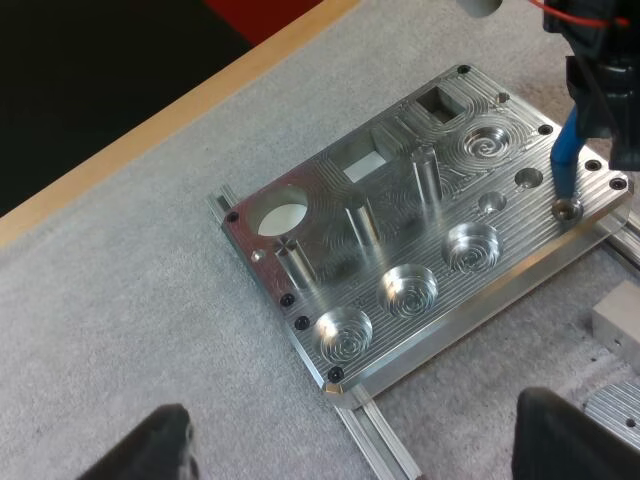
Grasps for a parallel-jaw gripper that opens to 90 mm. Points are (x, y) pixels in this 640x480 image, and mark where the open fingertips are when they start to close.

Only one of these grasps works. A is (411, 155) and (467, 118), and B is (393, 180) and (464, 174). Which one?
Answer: B

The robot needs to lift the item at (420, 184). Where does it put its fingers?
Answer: [[401, 190], [455, 177]]

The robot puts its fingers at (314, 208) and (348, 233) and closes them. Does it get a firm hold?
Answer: No

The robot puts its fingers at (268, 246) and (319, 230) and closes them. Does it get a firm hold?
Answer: No

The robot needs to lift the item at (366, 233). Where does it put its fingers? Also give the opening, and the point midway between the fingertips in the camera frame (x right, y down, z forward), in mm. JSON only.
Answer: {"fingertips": [[340, 238], [391, 218]], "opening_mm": 38, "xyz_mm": [23, -16, 420]}

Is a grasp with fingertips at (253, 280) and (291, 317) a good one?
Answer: No

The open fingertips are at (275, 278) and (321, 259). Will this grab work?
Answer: Yes

